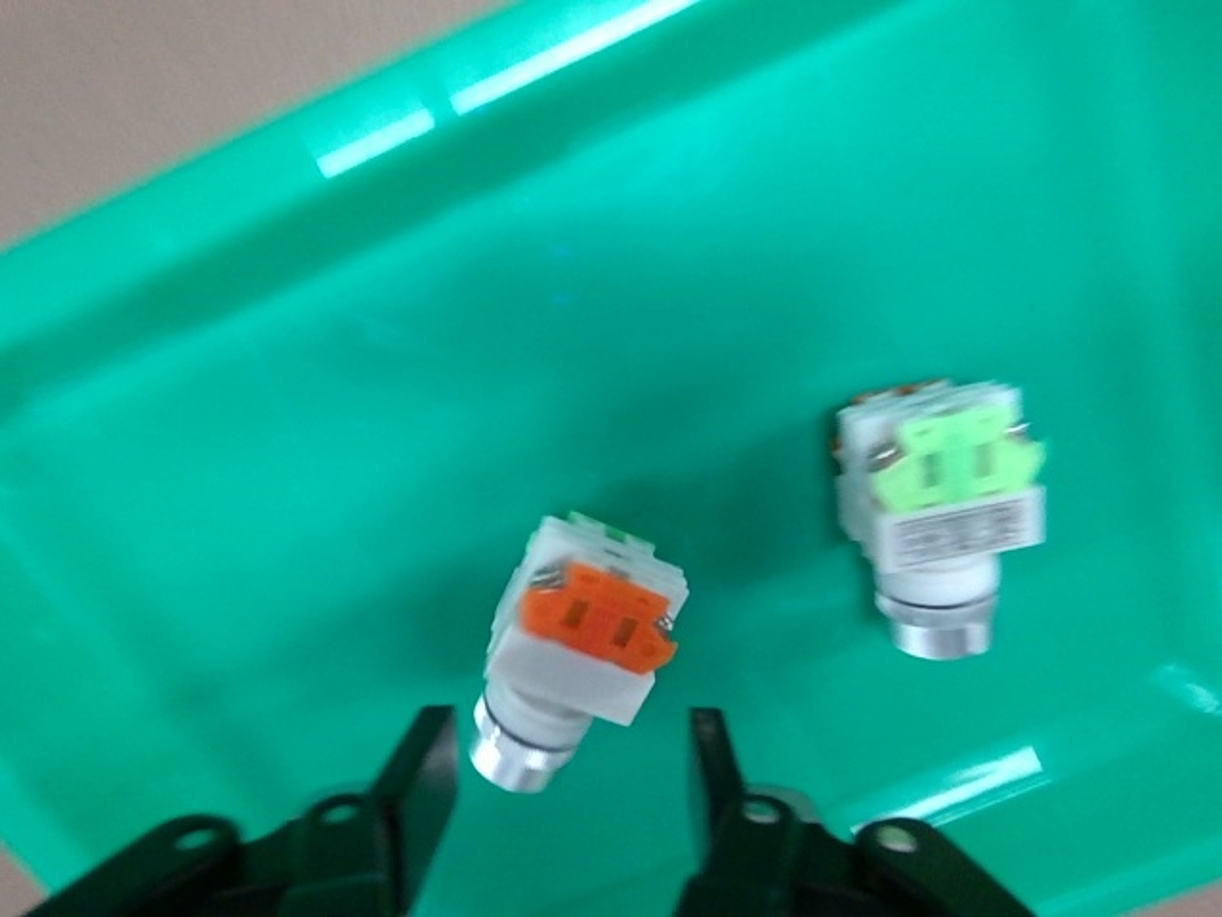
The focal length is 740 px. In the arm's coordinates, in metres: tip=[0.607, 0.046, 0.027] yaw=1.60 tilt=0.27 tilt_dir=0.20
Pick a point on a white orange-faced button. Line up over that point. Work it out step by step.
White orange-faced button: pixel (579, 639)
Where the gripper would land: (570, 737)
Offset right in the image ≈ 0.003 m
Offset up in the image ≈ 0.027 m
Image right, in the arm's axes = (cos(yaw), sin(yaw)) = (cos(1.60), sin(1.60)) = (-0.029, 1.000)
Image up, in the arm's axes = (-sin(yaw), cos(yaw)) = (-1.000, -0.029)
Move = offset right · image right + offset up · image up = 0.003 · (-0.029, 1.000) + 0.027 · (-1.000, -0.029) = (-0.027, 0.002) m
Target = tip + move = (0.607, 0.046) + (-0.027, 0.002) = (0.580, 0.048) m
Distance to move = √((-0.027)² + 0.002²) = 0.027 m
Lined up to begin with (within 0.02 m)? 0.027 ≥ 0.02, so no
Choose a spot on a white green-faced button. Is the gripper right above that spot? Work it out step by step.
White green-faced button: pixel (944, 499)
Where the gripper would land: (570, 737)
Offset right in the image ≈ 0.081 m
Offset up in the image ≈ 0.053 m
Image right, in the arm's axes = (cos(yaw), sin(yaw)) = (cos(1.60), sin(1.60)) = (-0.029, 1.000)
Image up, in the arm's axes = (-sin(yaw), cos(yaw)) = (-1.000, -0.029)
Move = offset right · image right + offset up · image up = 0.081 · (-0.029, 1.000) + 0.053 · (-1.000, -0.029) = (-0.055, 0.079) m
Target = tip + move = (0.607, 0.046) + (-0.055, 0.079) = (0.552, 0.125) m
Distance to move = √((-0.055)² + 0.079²) = 0.096 m
Lined up (within 0.02 m)? 0.096 ≥ 0.02, so no
